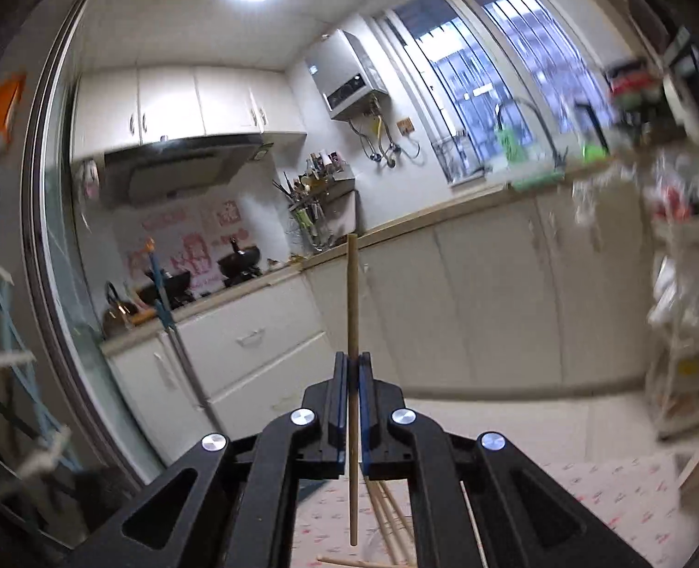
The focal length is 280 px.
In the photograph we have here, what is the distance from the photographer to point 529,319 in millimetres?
799

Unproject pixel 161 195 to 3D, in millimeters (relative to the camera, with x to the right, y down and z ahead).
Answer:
(-1145, -549, 1394)

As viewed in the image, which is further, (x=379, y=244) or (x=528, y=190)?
(x=379, y=244)

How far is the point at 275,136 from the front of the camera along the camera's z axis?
1675 millimetres

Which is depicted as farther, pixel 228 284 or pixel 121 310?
pixel 228 284

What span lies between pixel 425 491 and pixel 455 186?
4.930 feet

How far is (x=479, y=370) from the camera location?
0.987 meters

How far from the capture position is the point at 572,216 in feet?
1.991

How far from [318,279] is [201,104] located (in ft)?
4.203

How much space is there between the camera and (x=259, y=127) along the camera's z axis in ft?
5.052

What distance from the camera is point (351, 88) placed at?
1313mm

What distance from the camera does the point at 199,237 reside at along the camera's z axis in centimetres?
158.2

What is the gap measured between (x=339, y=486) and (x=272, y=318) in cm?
98.5

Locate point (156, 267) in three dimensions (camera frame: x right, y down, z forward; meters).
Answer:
(-0.597, -0.055, 0.734)

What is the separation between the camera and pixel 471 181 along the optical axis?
1286 millimetres

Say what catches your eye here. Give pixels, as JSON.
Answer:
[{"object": "jar", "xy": [388, 551]}]

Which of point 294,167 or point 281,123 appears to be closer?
point 281,123

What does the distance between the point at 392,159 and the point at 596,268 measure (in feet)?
3.997
